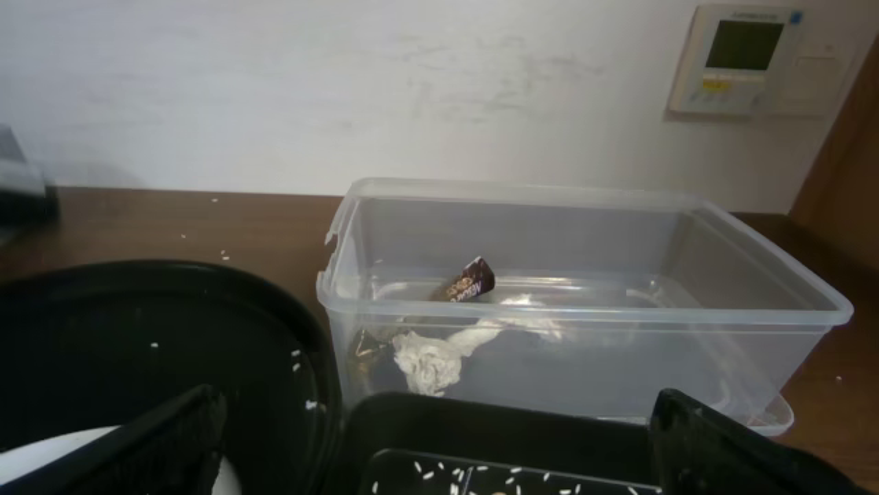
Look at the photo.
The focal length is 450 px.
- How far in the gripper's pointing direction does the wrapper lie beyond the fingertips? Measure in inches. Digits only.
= 10.8
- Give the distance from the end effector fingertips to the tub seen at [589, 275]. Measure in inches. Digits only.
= 15.6
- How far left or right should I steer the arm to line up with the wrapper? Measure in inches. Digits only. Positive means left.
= -1.0
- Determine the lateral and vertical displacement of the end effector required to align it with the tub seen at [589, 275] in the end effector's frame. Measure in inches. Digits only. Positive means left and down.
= (-6.1, 5.8)
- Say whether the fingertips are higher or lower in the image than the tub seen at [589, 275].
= lower
